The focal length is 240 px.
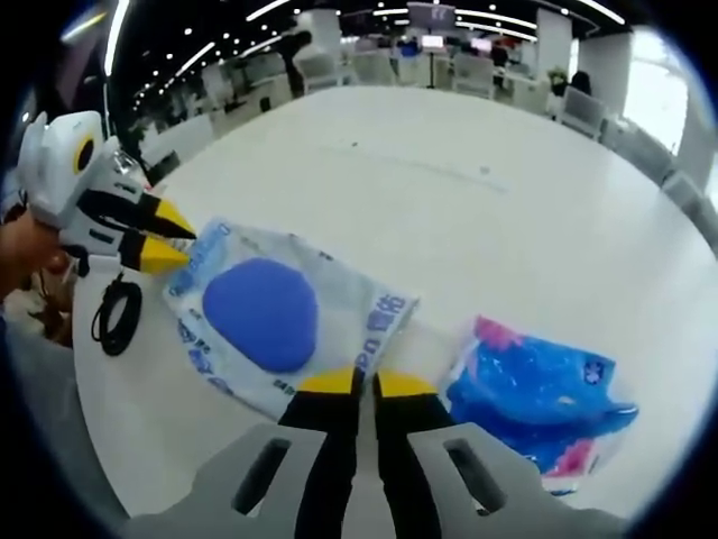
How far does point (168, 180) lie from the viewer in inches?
17.04

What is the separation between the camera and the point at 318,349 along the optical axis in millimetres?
141

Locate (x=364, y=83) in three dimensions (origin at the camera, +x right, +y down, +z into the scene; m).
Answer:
(0.001, -2.222, 2.298)

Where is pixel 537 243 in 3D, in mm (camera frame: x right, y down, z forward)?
(167, -21, 184)

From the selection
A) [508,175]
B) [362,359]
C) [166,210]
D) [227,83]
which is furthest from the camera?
[227,83]

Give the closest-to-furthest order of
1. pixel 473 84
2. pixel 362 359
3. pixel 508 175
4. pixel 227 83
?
1. pixel 362 359
2. pixel 508 175
3. pixel 473 84
4. pixel 227 83

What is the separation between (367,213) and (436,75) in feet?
10.951

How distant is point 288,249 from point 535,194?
0.945 feet

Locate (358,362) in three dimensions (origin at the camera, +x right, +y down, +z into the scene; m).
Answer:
(-0.003, 0.058, 0.135)

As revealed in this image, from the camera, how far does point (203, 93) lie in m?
2.883

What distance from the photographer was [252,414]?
121mm

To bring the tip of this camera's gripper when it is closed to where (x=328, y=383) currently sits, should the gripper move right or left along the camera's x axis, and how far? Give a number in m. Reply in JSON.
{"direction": "left", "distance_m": 0.026}

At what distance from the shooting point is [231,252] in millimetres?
199

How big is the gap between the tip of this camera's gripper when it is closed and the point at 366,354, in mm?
13

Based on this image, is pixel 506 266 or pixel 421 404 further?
pixel 506 266

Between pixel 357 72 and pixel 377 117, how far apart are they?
8.782 feet

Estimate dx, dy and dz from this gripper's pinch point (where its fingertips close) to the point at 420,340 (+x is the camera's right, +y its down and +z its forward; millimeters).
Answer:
(25, -7, 18)

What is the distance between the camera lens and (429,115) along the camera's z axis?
1.418ft

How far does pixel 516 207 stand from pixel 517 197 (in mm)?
23

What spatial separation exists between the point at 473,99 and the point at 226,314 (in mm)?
837

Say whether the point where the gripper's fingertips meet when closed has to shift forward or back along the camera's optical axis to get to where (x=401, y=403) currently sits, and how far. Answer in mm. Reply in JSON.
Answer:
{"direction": "back", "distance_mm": 52}

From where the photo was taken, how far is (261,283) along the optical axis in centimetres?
17.2

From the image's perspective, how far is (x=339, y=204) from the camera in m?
0.244

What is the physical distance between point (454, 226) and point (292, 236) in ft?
0.481

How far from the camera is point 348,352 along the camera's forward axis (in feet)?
0.448

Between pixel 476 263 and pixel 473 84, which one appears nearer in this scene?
pixel 476 263
